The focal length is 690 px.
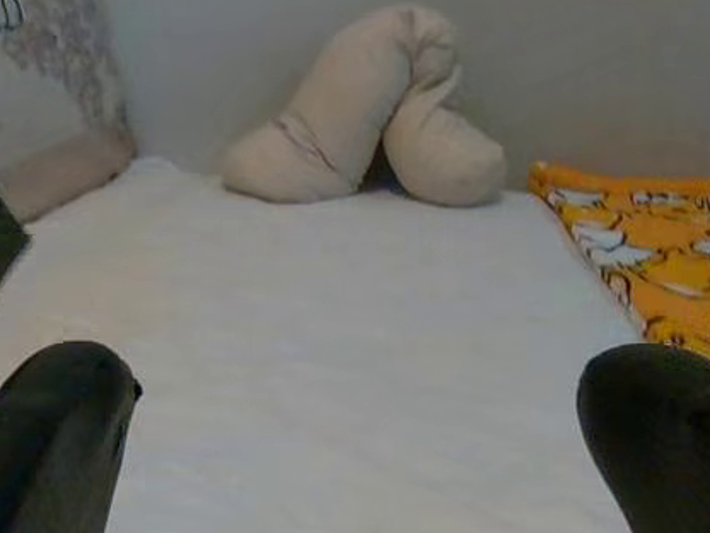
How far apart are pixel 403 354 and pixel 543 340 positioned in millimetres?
149

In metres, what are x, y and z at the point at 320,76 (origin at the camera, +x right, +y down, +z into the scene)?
(-0.058, -0.302, 1.127)

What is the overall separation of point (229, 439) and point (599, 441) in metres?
0.426

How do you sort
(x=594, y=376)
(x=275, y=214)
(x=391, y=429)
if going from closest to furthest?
(x=594, y=376) < (x=391, y=429) < (x=275, y=214)

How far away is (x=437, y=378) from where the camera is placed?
1.981ft

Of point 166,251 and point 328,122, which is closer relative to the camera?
point 166,251

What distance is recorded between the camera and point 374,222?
1.007 meters

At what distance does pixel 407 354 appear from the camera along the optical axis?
642 millimetres

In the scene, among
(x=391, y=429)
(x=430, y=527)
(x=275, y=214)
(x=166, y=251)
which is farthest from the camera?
(x=275, y=214)

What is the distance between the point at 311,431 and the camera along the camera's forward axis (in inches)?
20.21

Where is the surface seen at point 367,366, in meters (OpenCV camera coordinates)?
(0.011, 0.090, 0.615)

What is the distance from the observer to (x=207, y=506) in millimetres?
423

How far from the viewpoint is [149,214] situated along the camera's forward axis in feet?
3.237

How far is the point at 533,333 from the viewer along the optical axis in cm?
70.1

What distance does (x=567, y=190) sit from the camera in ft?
3.923

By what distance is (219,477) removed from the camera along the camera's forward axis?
1.481 ft

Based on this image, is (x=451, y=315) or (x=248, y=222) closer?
(x=451, y=315)

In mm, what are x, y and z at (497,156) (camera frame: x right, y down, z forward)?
(221, -170, 1113)

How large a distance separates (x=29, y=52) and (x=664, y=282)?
3.097ft

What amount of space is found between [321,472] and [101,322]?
30.9cm

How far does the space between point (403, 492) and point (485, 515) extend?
0.054 meters

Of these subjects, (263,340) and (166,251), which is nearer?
(263,340)

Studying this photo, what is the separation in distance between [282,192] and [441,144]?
0.840ft
